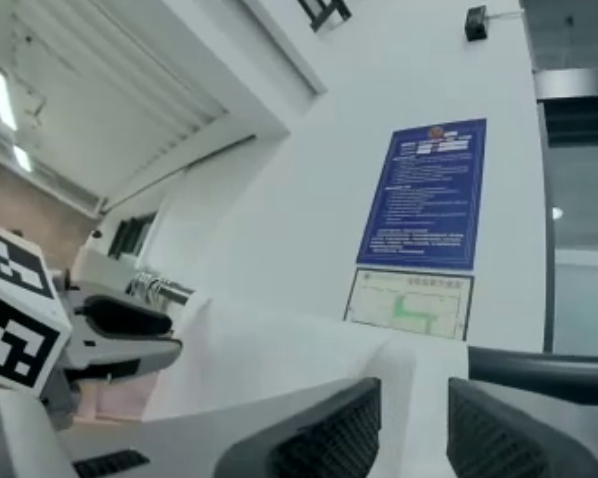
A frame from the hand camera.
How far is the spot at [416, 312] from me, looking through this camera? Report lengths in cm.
Roughly 52 centimeters

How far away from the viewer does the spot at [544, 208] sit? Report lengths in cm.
Roughly 41 centimeters

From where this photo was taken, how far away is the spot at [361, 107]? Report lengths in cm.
Roughly 102 centimeters

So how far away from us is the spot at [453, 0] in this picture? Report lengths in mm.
Roughly 1049 millimeters

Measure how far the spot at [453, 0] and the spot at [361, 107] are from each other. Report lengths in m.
Roughly 0.94 meters

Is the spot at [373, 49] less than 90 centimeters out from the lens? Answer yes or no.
No

